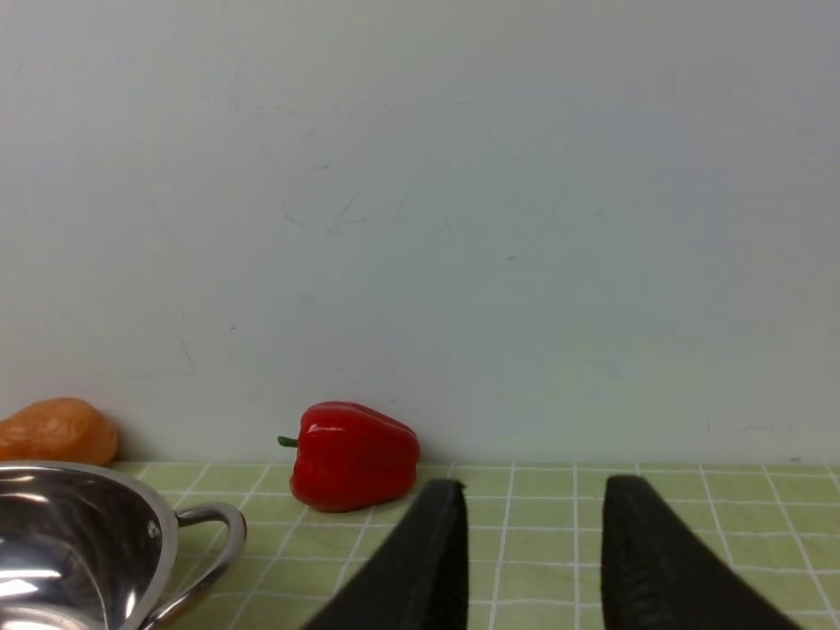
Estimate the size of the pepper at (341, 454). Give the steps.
Physical size ~ 9.0 cm
Edge pixels: (293, 467), (416, 436)
Size in pixels = sqrt((416 - 293)**2 + (467 - 436)**2) = 127 px
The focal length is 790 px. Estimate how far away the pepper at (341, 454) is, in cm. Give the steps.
Depth = focal length * physical size / size in pixels = 790 * 9.0 / 127 = 56.0 cm
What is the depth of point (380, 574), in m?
0.087
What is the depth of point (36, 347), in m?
0.622
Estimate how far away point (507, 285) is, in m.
0.581
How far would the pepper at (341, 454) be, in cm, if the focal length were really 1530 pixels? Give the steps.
Depth = focal length * physical size / size in pixels = 1530 * 9.0 / 127 = 108.4 cm
